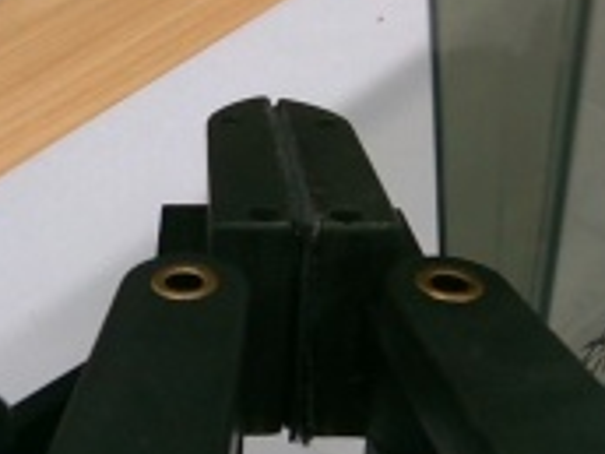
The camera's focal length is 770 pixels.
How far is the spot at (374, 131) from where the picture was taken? Roughly 221 mm
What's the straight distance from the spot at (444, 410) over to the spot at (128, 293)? Roughly 31 mm
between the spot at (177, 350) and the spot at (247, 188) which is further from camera The spot at (247, 188)
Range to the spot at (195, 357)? Roughly 67 mm
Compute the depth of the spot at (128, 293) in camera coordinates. Roughly 74 mm
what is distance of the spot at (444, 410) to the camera Roughly 67 mm
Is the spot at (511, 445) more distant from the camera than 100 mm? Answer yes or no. No
